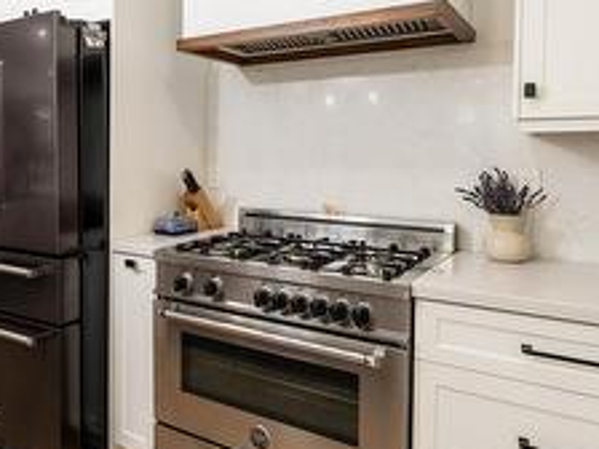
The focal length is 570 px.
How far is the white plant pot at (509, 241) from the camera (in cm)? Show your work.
Opposite edges: (509, 215), (509, 263)
Actual span ≈ 16.3 cm
Span in the image = 263 − 215 = 48 px
Depth = focal length × actual span ÷ span in the image = 570 × 16.3 ÷ 48 = 193.6 cm
